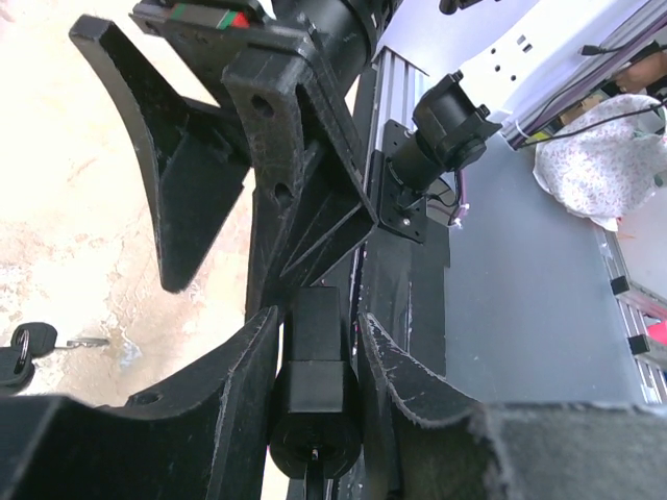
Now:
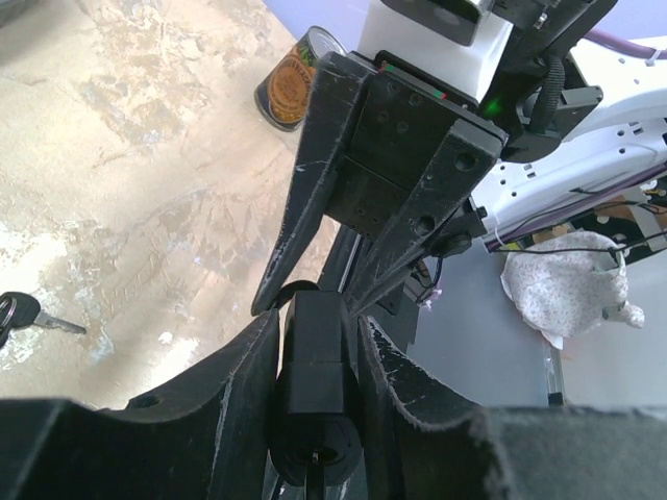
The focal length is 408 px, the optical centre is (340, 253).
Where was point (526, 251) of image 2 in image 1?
[556, 137]
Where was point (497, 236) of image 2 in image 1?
[520, 130]
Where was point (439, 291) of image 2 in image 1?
[466, 205]
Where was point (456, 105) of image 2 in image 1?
moved
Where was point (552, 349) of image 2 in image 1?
[607, 233]
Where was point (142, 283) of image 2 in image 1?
[151, 281]
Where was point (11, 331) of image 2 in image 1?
[36, 360]
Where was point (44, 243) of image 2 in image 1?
[42, 269]
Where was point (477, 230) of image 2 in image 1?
[487, 131]
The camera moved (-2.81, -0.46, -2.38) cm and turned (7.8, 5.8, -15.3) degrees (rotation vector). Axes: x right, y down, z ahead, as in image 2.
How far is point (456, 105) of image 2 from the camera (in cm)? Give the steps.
Match in image 1: it moved, so can't triangulate
Depth ≈ 16.6 cm
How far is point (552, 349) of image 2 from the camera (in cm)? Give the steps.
Match in image 1: (607, 233)
Lens distortion: small
With the camera's turn undone = (607, 233) rotated by (-7.8, -5.8, 15.3) degrees = (544, 350)
Parallax in x = 544 - 552 = -8 px, too small to triangulate
Depth ≈ 87.3 cm
